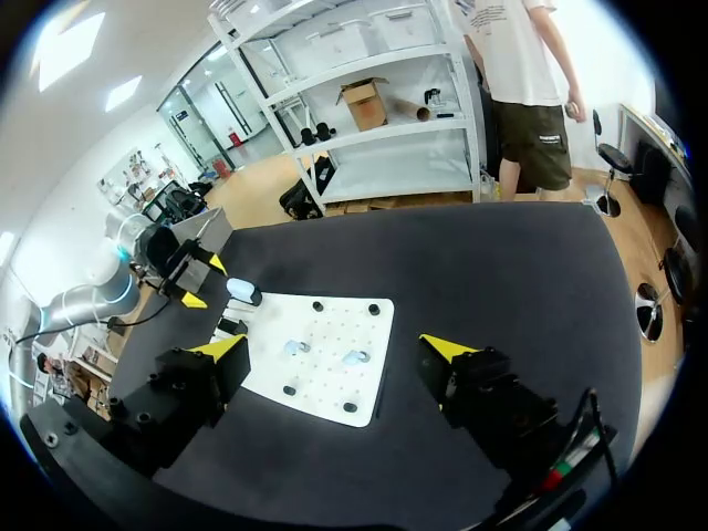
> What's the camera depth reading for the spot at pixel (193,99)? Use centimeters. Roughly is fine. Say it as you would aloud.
Two hundred eighty-eight centimetres.
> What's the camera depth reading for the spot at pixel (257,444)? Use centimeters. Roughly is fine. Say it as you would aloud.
Twenty-one centimetres.
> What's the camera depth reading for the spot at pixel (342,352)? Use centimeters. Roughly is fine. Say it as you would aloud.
Twenty-seven centimetres.
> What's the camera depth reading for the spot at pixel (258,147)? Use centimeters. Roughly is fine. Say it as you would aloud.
Three hundred seventy centimetres.
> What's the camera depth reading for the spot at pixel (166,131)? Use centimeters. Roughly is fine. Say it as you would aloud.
Two hundred ninety-eight centimetres.
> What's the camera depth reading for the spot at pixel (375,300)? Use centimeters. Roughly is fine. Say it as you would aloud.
Thirty centimetres.
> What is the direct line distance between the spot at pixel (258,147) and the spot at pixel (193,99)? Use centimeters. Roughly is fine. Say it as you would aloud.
One hundred seventy-three centimetres.
